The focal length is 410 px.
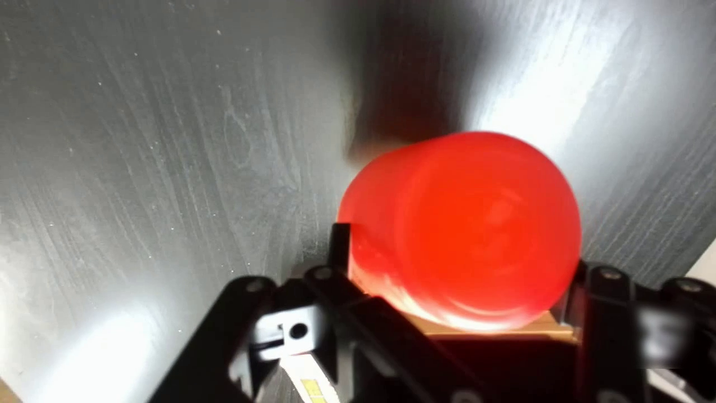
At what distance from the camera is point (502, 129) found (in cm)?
20.8

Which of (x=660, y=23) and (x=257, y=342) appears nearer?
(x=257, y=342)

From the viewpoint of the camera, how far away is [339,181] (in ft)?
0.770

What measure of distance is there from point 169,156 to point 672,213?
0.939 ft

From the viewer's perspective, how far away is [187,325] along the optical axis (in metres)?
0.336

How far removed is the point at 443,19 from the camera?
7.01 inches

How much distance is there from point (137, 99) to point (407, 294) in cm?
17.6

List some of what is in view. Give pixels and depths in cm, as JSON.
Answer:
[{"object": "round reddish-pink plastic cup", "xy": [475, 218], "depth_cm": 12.2}]

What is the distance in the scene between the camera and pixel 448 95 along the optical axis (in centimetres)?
19.9

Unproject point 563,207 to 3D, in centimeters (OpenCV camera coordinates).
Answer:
(6.2, 0.1, 12.5)

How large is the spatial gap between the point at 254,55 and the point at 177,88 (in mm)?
46

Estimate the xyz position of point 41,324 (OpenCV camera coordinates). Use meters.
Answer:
(-0.270, 0.103, 0.348)

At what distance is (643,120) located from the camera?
0.200 m

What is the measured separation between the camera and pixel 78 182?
0.249m

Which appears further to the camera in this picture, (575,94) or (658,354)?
(575,94)

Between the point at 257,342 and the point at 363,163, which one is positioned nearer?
the point at 257,342

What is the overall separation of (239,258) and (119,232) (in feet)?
0.260

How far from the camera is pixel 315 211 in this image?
0.250 metres
